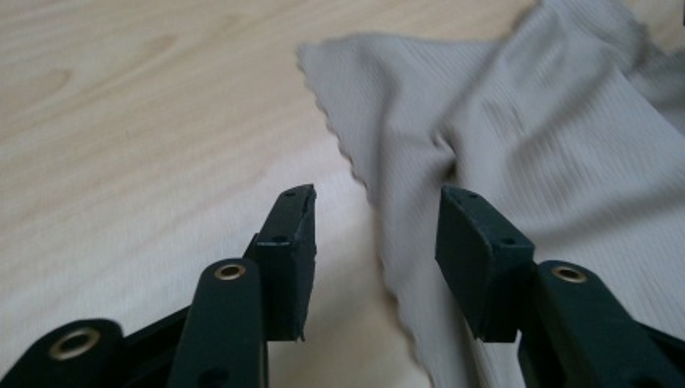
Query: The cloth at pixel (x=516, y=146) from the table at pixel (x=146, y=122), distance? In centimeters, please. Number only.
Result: 17.3
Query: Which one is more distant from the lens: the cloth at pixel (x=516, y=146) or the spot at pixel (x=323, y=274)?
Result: cloth at pixel (x=516, y=146)
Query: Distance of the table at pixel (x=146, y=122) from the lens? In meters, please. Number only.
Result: 0.154
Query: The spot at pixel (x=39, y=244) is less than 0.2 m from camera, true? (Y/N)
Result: Y
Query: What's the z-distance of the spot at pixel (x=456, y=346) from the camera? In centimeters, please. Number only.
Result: 12.5
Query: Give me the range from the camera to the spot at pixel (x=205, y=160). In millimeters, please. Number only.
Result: 149
